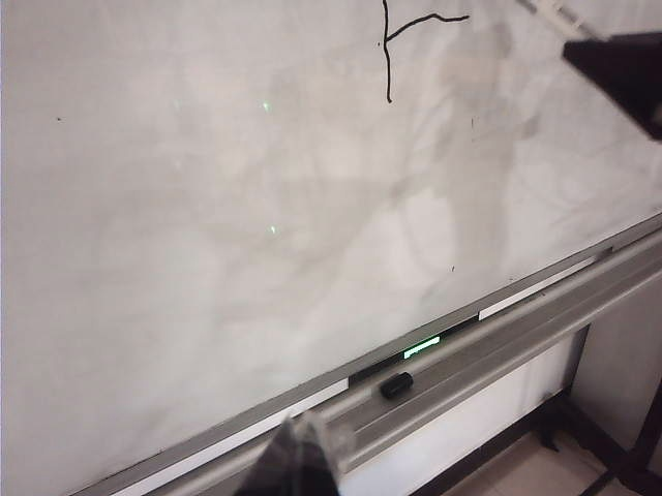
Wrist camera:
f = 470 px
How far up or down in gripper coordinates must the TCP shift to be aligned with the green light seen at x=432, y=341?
Down 0.260 meters
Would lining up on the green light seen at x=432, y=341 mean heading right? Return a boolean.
True
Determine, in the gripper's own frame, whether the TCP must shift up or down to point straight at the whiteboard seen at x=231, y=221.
Down
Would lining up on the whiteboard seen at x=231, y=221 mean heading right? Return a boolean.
False
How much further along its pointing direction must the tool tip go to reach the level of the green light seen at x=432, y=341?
~0.340 meters
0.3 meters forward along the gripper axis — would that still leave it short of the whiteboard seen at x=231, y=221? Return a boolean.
False
